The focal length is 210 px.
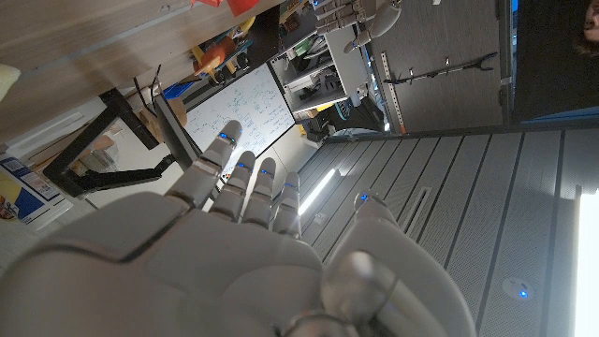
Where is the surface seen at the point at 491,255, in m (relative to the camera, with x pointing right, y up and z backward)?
(1.183, -0.454, -1.250)

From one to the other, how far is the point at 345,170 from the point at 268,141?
1.019 metres

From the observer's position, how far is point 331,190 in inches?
96.81

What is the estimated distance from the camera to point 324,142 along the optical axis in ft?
11.212

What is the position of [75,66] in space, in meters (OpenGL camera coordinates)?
(-0.350, 0.156, -0.330)

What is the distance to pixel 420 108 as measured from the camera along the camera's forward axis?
7.282ft

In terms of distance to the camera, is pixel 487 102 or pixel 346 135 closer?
pixel 487 102

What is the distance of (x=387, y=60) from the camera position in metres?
2.147

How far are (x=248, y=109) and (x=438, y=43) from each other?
1.879 meters

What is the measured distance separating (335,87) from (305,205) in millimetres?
1249

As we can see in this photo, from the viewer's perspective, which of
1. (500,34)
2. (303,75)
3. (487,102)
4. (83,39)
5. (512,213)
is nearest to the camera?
(83,39)

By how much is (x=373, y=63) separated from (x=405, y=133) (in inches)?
33.34

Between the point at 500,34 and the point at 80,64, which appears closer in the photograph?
the point at 80,64

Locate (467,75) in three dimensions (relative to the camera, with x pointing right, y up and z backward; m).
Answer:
(1.510, 0.796, -1.821)

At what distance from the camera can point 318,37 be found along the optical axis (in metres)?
2.078

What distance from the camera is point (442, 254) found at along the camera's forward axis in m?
1.386

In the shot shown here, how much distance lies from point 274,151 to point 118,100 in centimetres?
226.5

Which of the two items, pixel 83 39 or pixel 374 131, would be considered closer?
pixel 83 39

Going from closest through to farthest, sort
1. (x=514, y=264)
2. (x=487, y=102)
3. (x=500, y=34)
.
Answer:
(x=514, y=264) < (x=500, y=34) < (x=487, y=102)

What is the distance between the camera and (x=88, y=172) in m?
0.644

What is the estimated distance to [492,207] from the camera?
1449mm

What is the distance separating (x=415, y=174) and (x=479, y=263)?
90.9 centimetres

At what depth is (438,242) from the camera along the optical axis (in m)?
1.453
